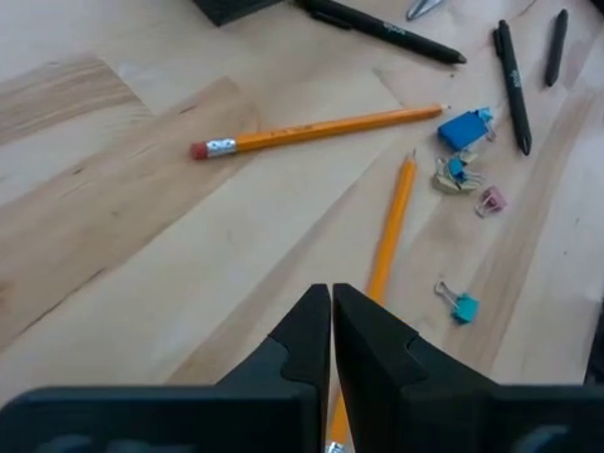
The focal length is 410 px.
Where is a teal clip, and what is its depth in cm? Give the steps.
Position in the image: (464, 303)
Edge pixels: (438, 282), (474, 318)
Size in pixels = √((474 − 438)² + (318 − 282)²) = 51 px
Real size ≈ 2.6 cm
Distance from the camera = focal length × real size / size in pixels = 410 × 2.6 / 51 = 20.9 cm
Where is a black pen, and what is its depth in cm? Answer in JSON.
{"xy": [501, 35], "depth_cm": 35.4}
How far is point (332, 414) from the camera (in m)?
0.172
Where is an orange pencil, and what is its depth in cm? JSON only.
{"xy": [256, 140], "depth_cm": 20.0}
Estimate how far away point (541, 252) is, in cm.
27.5
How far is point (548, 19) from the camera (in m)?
0.421
